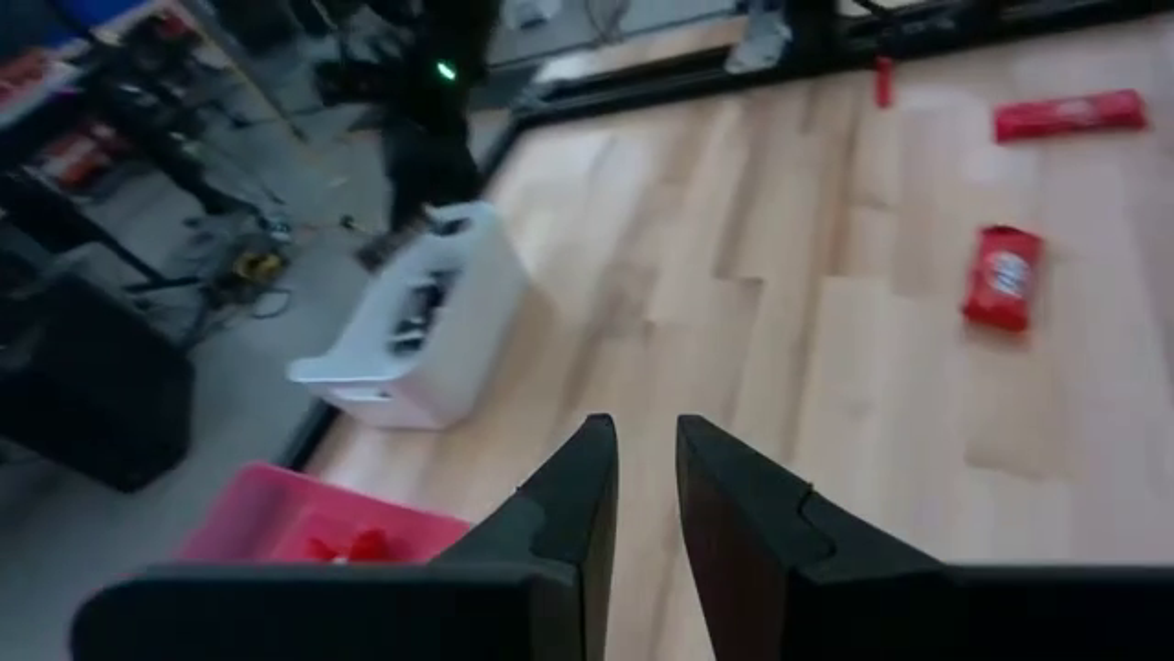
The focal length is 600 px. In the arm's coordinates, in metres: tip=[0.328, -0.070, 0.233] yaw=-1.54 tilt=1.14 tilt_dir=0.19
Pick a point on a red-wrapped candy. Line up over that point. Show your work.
Red-wrapped candy: pixel (1004, 267)
Going straight down, the gripper lands: below the picture
Error right in the picture ≈ 0.186 m
Error up in the picture ≈ 0.221 m
Picture right, in the arm's axes = (cos(yaw), sin(yaw)) = (cos(-1.54), sin(-1.54)) = (0.031, -1.000)
Picture up, in the arm's axes = (-sin(yaw), cos(yaw)) = (1.000, 0.031)
Move = error right × picture right + error up × picture up = 0.186 × (0.031, -1.000) + 0.221 × (1.000, 0.031) = (0.227, -0.179) m
Goal = tip + move = (0.328, -0.070) + (0.227, -0.179) = (0.555, -0.249) m
Distance to move = √(0.227² + (-0.179)²) = 0.289 m
Lined up before the move (within 0.02 m)? 0.289 ≥ 0.02, so no
